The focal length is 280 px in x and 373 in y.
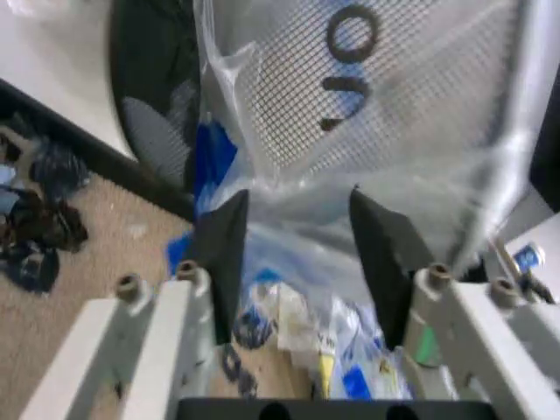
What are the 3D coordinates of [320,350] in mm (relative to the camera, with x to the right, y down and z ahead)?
(100, 242, 657)

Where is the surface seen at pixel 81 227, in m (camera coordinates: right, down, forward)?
(-0.278, 0.017, 0.399)

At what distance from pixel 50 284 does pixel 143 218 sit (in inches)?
7.21

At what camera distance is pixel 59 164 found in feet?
1.33

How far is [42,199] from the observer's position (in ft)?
1.24

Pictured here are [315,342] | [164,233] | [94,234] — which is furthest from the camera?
[315,342]

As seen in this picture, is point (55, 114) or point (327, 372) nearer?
point (55, 114)

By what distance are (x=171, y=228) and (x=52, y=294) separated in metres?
0.24

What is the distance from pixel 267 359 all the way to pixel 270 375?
0.03 m

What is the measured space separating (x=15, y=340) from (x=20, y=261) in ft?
0.23

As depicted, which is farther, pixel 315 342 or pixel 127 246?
pixel 315 342

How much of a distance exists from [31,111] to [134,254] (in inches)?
7.94

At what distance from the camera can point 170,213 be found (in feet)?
1.90

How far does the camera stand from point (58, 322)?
34.0 centimetres

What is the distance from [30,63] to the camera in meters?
0.34

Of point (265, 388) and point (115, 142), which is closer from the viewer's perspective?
point (115, 142)

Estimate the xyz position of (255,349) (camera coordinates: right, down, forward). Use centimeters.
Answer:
(-5.0, 23.1, 63.1)

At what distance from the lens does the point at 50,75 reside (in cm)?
35.7

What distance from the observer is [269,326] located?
2.166ft

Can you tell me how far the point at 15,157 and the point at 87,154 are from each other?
86 mm

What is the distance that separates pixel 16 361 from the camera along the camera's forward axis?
0.29 metres

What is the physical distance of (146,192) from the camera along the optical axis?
52.6cm

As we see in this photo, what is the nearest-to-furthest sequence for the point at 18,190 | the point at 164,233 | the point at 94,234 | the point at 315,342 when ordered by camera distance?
1. the point at 18,190
2. the point at 94,234
3. the point at 164,233
4. the point at 315,342
